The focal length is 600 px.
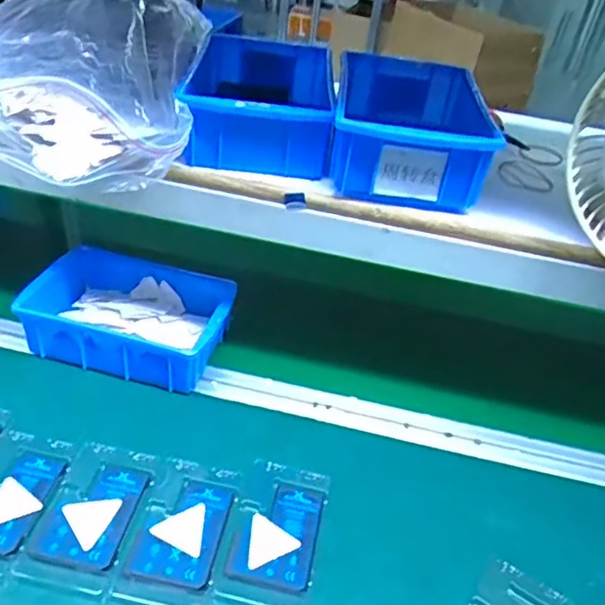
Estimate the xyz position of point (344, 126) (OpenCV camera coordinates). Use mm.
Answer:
(32, -136, 462)

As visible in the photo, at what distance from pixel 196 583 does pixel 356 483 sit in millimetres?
164

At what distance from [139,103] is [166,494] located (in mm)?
329

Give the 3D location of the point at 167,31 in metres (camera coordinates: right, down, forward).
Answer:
(-0.122, -0.245, 0.540)

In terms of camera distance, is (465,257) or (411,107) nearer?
(465,257)

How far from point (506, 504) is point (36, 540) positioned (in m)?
0.402

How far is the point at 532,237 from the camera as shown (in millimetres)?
488

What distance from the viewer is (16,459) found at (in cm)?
52.5

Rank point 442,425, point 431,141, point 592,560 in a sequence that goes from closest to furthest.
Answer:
1. point 431,141
2. point 592,560
3. point 442,425

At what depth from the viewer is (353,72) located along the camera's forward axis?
2.024 ft

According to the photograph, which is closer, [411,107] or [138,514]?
[138,514]

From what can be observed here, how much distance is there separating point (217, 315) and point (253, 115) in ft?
0.738

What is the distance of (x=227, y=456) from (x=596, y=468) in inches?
14.34

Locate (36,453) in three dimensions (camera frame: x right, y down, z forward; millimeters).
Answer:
(-236, 134, 532)

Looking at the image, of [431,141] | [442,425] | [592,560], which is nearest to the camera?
[431,141]

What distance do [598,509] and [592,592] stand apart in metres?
0.095

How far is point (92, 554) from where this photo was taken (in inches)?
18.38

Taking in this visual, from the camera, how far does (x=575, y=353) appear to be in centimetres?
74.3

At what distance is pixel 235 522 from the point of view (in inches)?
19.76

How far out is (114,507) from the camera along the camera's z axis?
0.498 metres

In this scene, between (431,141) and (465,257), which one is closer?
(431,141)

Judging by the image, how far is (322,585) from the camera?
47.2cm

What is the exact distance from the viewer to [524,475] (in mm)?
583
